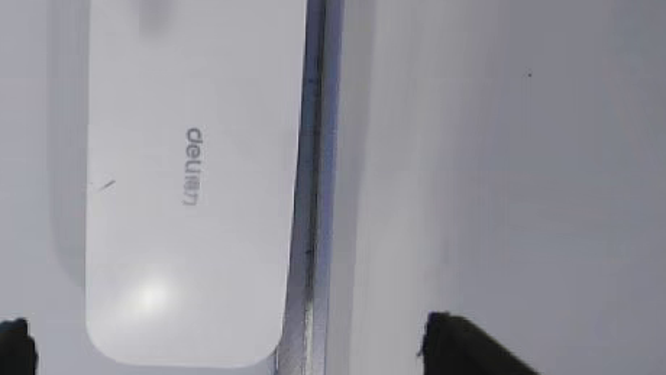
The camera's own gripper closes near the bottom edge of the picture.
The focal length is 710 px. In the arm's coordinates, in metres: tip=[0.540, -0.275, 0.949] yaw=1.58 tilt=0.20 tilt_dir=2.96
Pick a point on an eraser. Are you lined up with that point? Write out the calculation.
Eraser: at (223, 325)
Going straight down, the gripper lands at: (211, 230)
Gap right in the image ≈ 0.004 m
Gap up in the image ≈ -0.029 m
Image right, in the arm's axes = (cos(yaw), sin(yaw)) = (cos(1.58), sin(1.58)) = (-0.009, 1.000)
Image up, in the arm's axes = (-sin(yaw), cos(yaw)) = (-1.000, -0.009)
Move = gap right × image right + gap up × image up = 0.004 × (-0.009, 1.000) + (-0.029) × (-1.000, -0.009) = (0.029, 0.004) m
New position = tip + move = (0.540, -0.275) + (0.029, 0.004) = (0.569, -0.271) m
Distance to move = √(0.029² + 0.004²) = 0.029 m
Lined up (within 0.02 m)? 0.029 ≥ 0.02, so no
